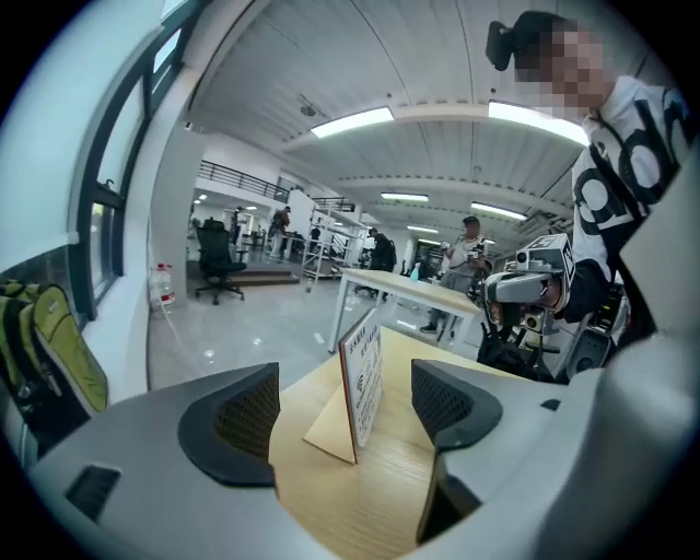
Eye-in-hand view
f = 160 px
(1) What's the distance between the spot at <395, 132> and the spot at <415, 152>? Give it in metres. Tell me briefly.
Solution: Around 0.56 m.
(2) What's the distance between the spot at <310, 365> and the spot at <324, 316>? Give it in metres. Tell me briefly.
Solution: Around 0.97 m.
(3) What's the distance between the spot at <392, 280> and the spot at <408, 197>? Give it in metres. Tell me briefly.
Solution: Around 3.16 m.
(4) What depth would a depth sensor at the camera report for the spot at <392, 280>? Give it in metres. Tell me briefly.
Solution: 1.23 m or so.
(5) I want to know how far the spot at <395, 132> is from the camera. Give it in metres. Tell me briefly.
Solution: Close to 1.90 m.
